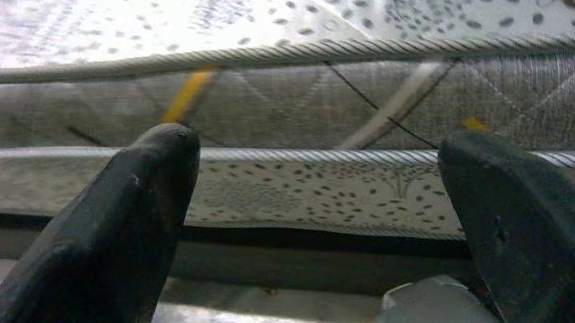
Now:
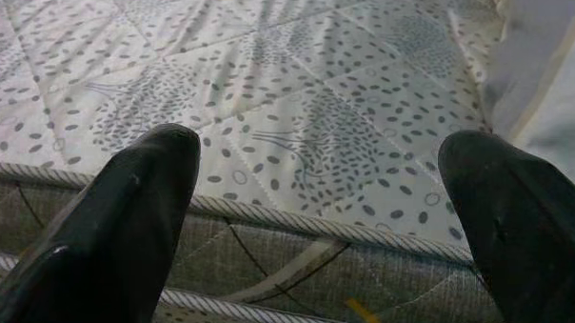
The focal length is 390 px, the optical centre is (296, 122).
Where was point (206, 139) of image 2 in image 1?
[288, 2]
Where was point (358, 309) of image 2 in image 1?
[478, 127]
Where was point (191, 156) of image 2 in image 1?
on the gripper
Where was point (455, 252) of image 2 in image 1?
out of view
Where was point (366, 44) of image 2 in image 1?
out of view
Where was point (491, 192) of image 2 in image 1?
on the gripper
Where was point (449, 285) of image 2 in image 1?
out of view
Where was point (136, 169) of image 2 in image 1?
on the gripper
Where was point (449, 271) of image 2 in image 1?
out of view
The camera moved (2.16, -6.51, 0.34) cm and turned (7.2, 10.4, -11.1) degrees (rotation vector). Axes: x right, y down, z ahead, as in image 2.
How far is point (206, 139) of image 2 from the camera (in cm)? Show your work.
In image 1: (288, 2)
Lens distortion: small
Without the rotation = (288, 2) rotated by (-7.2, -10.4, 11.1) degrees = (236, 46)
Parallax in y = 46 - 139 = -93 px
Pixels from centre = 46 - 122 = -76 px
Depth = (focal length · move down - pixels from centre · move ahead) / parallax = (390 · (-6.51) - (-76) · 0.34) / (-93) = (-2538.9 - (-25.84)) / (-93) = -2513.06 / (-93) = 27.0 cm
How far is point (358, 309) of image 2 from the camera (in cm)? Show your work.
In image 1: (478, 127)
Lens distortion: small
Without the rotation = (478, 127) rotated by (-7.2, -10.4, 11.1) degrees = (391, 201)
Parallax in y = 201 - 309 = -108 px
Pixels from centre = 201 - 122 = 79 px
Depth = (focal length · move down - pixels from centre · move ahead) / parallax = (390 · (-6.51) - 79 · 0.34) / (-108) = (-2538.9 - 26.86) / (-108) = -2565.76 / (-108) = 23.8 cm
